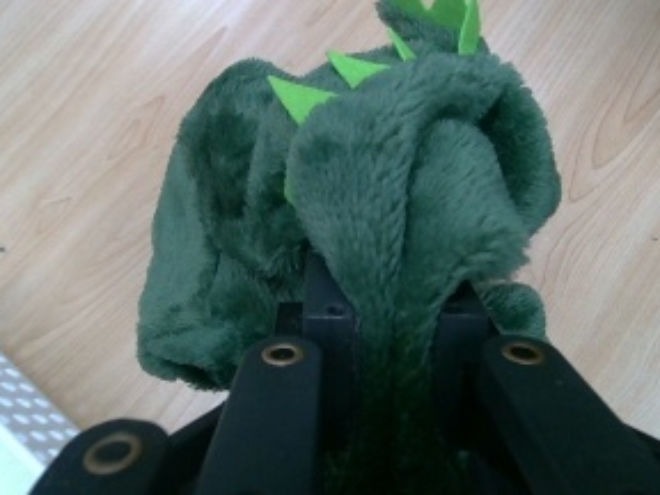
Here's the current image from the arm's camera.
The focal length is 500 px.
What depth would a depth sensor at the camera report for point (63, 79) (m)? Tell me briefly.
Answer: That's 0.373 metres.
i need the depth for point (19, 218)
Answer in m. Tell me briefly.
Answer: Maybe 0.342 metres.
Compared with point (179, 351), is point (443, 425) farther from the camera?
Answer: no
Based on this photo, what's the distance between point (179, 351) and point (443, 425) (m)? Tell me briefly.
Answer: Roughly 0.071 metres in a straight line.
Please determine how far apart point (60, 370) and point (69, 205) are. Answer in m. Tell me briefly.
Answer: Straight line: 0.112 metres.
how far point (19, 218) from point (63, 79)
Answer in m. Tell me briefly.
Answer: ~0.113 metres
